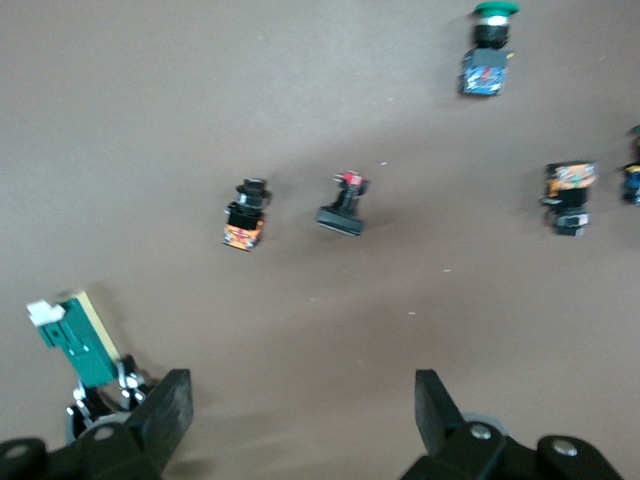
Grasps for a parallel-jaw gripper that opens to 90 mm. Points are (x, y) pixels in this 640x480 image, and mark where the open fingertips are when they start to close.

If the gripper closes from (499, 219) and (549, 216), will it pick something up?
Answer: No

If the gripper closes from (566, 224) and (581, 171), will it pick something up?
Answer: No

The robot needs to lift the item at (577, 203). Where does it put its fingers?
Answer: [[531, 205], [593, 194]]

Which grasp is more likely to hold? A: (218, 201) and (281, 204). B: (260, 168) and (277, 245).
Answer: A

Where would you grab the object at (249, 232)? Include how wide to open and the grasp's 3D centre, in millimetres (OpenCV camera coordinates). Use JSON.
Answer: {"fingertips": [[222, 205], [273, 218]], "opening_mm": 59, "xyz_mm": [-84, -33, 434]}

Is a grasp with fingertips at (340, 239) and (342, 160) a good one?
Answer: Yes

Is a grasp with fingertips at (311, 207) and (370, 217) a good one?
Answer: Yes

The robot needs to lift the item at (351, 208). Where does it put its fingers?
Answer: [[323, 175], [372, 232]]

